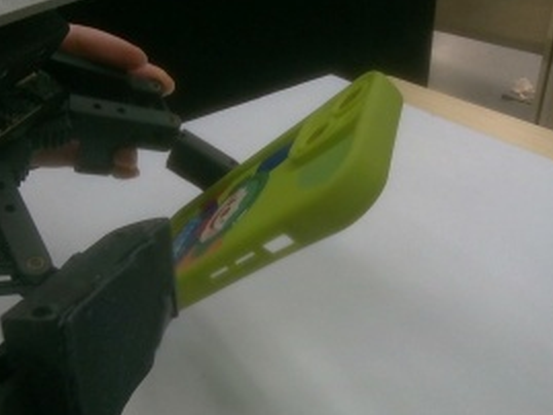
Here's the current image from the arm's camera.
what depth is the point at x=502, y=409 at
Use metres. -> Somewhere near 0.213 m.
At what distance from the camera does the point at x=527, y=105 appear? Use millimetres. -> Maybe 1869 mm.
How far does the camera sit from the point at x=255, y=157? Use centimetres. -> I'd estimate 20.2 cm.
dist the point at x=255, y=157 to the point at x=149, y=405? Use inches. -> ~5.9 in
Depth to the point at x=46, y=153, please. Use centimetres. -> Looks like 22.8 cm.
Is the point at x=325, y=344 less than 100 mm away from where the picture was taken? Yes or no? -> no
